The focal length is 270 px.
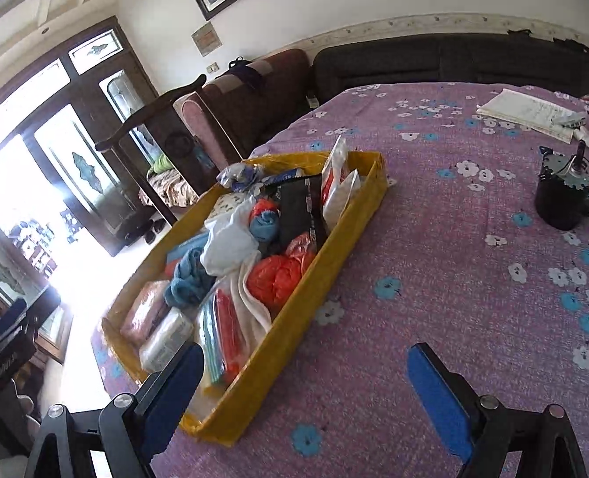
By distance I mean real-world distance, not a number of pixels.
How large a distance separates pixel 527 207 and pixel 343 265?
0.205 metres

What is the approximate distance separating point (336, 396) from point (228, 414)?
0.072 meters

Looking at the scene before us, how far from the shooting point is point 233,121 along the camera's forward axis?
133.1cm

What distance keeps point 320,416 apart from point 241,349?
74 mm

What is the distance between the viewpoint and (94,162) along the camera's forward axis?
7.565 ft

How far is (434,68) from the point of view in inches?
43.36

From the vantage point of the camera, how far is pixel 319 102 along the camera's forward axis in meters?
1.583

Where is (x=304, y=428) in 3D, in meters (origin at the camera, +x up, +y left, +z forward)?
(-0.124, -0.006, 0.146)

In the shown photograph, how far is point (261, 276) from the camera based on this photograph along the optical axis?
0.700ft

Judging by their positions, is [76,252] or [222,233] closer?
[222,233]

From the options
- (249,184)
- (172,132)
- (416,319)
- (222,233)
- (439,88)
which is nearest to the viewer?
(416,319)

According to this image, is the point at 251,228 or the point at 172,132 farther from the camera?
the point at 172,132

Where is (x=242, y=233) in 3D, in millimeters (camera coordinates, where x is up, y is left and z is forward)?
(5, 48, 248)

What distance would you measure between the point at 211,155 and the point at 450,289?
4.907 feet

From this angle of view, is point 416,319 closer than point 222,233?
Yes

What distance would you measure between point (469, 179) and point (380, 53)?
4.778 feet

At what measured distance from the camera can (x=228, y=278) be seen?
23.1cm

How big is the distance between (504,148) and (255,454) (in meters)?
0.443

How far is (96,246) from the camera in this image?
2.774 metres

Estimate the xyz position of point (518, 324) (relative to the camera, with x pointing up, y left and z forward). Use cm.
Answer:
(-5.5, -15.8, 13.6)

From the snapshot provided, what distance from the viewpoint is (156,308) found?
257 mm

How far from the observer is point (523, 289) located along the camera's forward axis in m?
0.151

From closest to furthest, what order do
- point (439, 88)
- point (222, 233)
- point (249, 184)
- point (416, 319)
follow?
point (416, 319)
point (222, 233)
point (249, 184)
point (439, 88)
